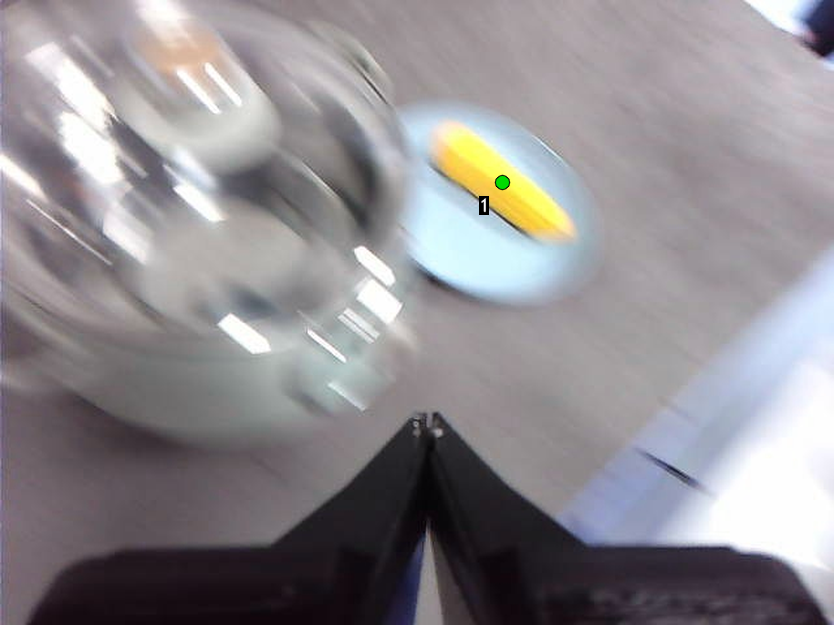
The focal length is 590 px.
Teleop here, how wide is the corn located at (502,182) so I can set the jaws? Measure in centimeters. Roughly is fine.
4 cm.

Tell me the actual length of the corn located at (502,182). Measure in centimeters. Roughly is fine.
15 cm.

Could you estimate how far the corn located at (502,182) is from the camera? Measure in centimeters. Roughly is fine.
51 cm.

